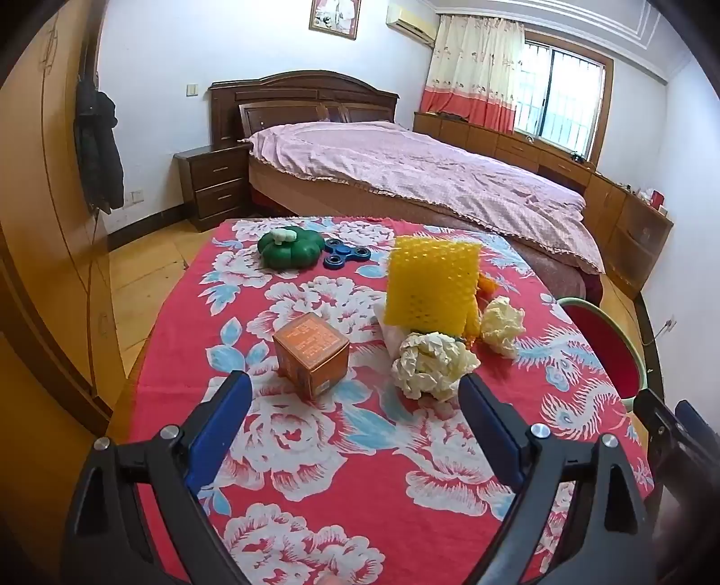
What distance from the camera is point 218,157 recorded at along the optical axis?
137.5 centimetres

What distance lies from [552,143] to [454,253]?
11.962 ft

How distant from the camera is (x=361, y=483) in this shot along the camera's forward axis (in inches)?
6.56

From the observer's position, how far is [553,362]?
0.861 ft

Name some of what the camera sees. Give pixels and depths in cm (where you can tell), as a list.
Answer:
- blue fidget spinner [347,254]: 39.0 cm
- green pumpkin-shaped toy [290,249]: 35.3 cm
- small orange box [312,354]: 20.2 cm
- wardrobe [41,225]
- table [324,450]: 18.5 cm
- pink cover [405,180]: 102.2 cm

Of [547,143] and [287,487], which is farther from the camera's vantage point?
[547,143]

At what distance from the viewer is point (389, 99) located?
2.489 metres

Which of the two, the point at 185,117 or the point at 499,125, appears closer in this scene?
the point at 185,117

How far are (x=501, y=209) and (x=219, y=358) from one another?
942 mm

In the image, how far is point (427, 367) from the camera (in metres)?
0.207

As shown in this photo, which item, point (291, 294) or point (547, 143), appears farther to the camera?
point (547, 143)

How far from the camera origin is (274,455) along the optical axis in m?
0.177

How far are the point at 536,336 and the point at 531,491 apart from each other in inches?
12.41

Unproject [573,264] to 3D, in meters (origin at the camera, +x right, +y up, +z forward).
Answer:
(0.680, 0.103, 0.667)

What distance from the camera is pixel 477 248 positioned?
0.214 metres

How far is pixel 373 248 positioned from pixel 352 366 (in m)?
0.225

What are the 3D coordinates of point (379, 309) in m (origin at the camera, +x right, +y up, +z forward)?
(0.024, -0.012, 0.294)

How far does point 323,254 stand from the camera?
1.293 feet
